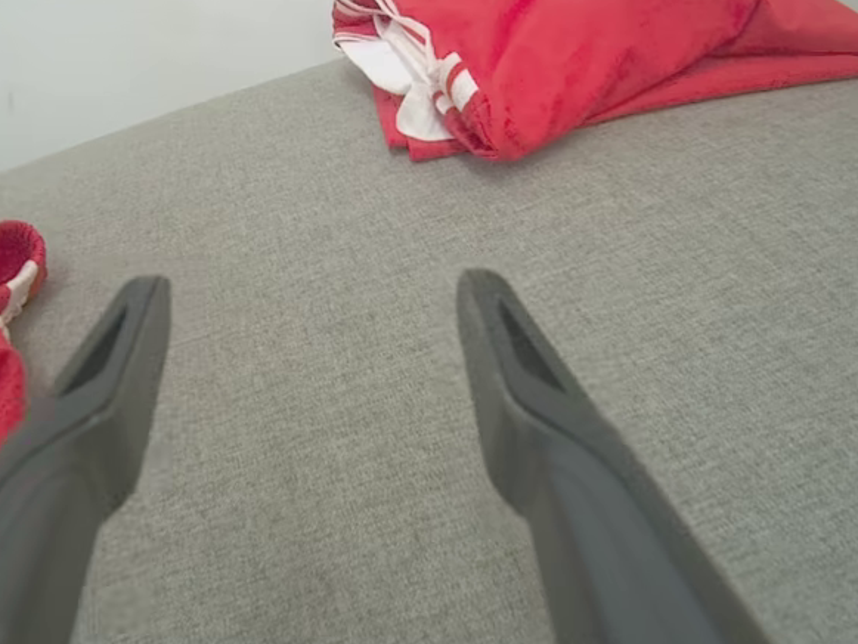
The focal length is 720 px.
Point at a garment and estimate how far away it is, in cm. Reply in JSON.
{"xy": [597, 37], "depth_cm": 28.0}
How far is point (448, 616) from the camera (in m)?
0.156
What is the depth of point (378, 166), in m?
0.302
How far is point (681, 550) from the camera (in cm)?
6.7
